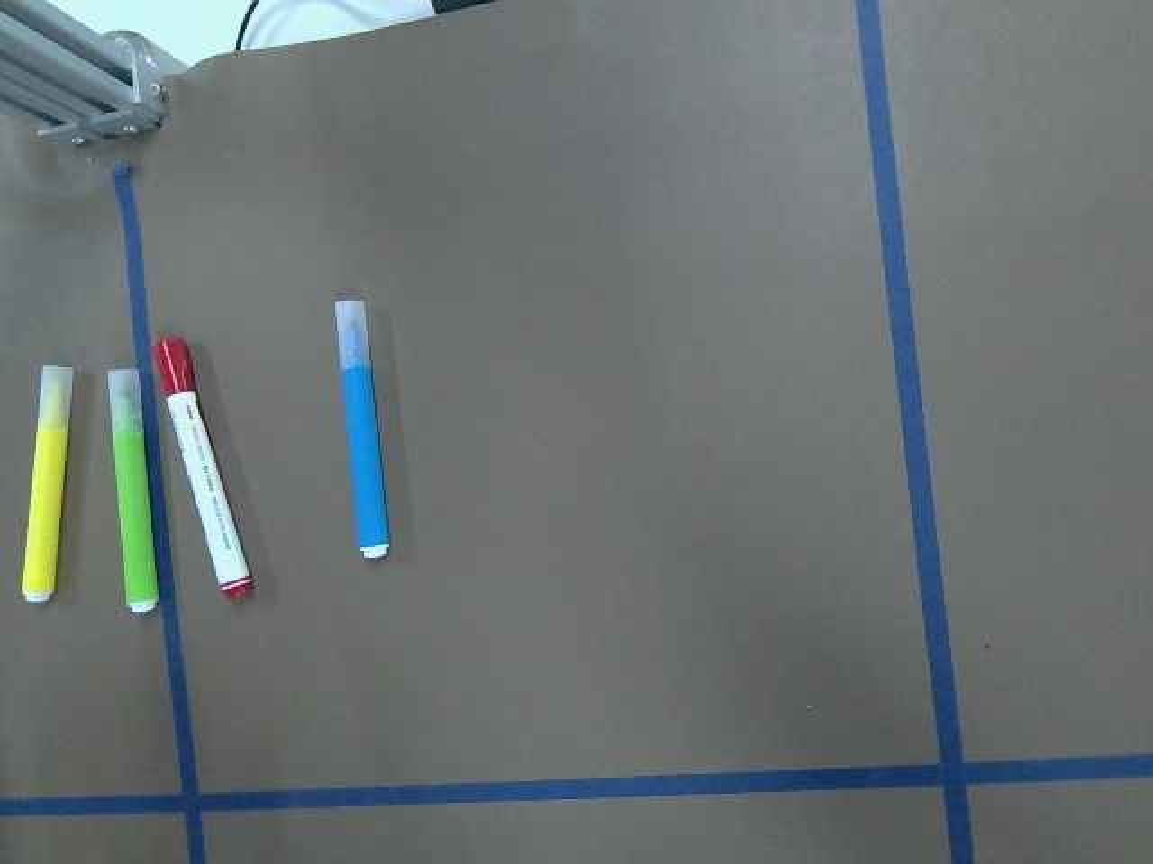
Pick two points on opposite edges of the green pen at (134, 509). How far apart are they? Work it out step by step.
Real size ≈ 13.4 cm
Endpoints: (123, 369), (143, 611)
Size in the image = √((143 − 123)² + (611 − 369)²) = 243 px
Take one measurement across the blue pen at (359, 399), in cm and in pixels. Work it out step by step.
Real size ≈ 13.2 cm
Endpoints: (350, 302), (375, 556)
Size in the image = √((375 − 350)² + (556 − 302)²) = 255 px
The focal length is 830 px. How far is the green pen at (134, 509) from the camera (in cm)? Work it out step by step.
Distance = focal length × real size ÷ size in the image = 830 × 13.4 ÷ 243 = 45.8 cm
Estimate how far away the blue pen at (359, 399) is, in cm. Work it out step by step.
Distance = focal length × real size ÷ size in the image = 830 × 13.2 ÷ 255 = 43.0 cm
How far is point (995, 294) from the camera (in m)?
0.379
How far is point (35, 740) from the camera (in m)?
0.476
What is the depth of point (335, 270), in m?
0.443
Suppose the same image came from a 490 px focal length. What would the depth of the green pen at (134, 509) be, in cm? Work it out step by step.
Distance = focal length × real size ÷ size in the image = 490 × 13.4 ÷ 243 = 27.0 cm
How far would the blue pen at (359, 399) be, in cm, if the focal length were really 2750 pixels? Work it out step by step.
Distance = focal length × real size ÷ size in the image = 2750 × 13.2 ÷ 255 = 142.4 cm
